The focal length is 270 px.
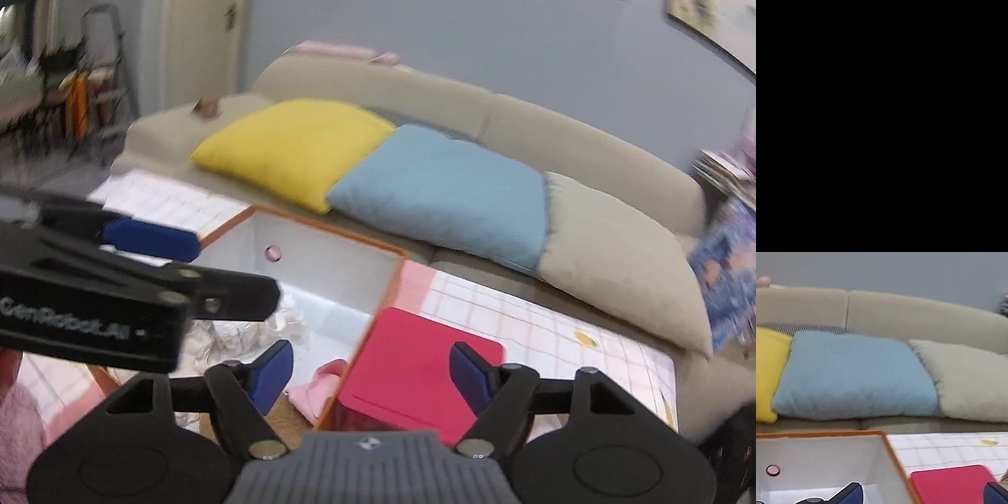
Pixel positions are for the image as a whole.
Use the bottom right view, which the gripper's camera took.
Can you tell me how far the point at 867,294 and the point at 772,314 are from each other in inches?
18.32

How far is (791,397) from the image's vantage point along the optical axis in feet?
1.947

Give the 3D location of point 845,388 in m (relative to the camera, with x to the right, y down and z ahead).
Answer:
(-0.084, 0.023, 0.627)

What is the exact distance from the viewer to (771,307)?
118.7cm

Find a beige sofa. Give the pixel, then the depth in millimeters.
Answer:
(922, 318), 1334 millimeters

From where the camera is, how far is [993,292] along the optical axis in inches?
60.25

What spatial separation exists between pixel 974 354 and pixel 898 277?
2.356 ft

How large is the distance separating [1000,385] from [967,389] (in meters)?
0.118

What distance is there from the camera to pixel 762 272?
1.275 m

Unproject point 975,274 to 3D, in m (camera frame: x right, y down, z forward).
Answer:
(0.528, -0.638, 1.470)

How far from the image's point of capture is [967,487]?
0.304 meters

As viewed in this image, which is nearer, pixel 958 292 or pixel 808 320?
pixel 808 320

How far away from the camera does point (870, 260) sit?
1.356 metres

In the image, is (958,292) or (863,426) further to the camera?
(958,292)

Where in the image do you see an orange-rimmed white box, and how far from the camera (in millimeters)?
(820,467), 406 millimeters

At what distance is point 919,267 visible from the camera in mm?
1412

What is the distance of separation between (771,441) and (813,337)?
52.4 centimetres

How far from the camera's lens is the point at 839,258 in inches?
52.20
